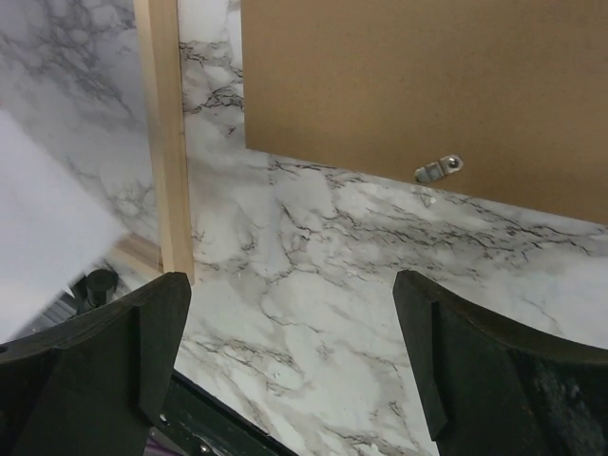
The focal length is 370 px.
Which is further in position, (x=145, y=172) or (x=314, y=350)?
(x=145, y=172)

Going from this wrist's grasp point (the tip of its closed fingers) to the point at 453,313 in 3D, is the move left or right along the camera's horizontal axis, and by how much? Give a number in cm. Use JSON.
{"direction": "right", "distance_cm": 4.4}

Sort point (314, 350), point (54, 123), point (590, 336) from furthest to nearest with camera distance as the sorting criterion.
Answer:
1. point (54, 123)
2. point (314, 350)
3. point (590, 336)

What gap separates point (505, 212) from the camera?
168 mm

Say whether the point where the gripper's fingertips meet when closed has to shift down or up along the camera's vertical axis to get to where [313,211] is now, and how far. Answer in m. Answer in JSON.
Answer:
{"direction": "up", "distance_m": 0.031}

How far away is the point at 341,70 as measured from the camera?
0.187 meters

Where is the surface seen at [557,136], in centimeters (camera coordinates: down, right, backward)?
(-3.7, 9.9, -14.6)

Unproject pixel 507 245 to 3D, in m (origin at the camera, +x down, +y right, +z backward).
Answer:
(0.007, 0.094, -0.173)

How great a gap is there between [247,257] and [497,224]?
173mm

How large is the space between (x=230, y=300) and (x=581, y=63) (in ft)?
0.887

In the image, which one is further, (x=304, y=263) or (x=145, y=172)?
(x=145, y=172)

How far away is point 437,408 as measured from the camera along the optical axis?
0.343 feet

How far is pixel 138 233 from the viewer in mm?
357

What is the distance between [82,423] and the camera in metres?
0.078

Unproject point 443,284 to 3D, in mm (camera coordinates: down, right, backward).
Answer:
(29, 73, -199)

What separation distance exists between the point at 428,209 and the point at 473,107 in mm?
52

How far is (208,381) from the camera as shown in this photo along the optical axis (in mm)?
388

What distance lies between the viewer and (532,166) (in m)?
0.154

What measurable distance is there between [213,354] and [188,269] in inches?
3.83

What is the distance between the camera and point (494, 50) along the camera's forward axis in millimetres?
147

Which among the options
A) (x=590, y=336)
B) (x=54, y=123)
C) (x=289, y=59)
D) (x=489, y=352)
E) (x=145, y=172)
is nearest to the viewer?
(x=489, y=352)

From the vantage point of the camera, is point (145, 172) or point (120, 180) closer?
point (145, 172)

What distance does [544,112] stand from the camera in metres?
0.145

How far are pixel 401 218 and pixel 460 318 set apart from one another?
0.365ft

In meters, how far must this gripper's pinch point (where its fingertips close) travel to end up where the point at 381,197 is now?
0.079

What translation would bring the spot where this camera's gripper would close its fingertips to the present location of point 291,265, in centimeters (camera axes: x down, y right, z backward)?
(0.5, -0.4, -10.8)
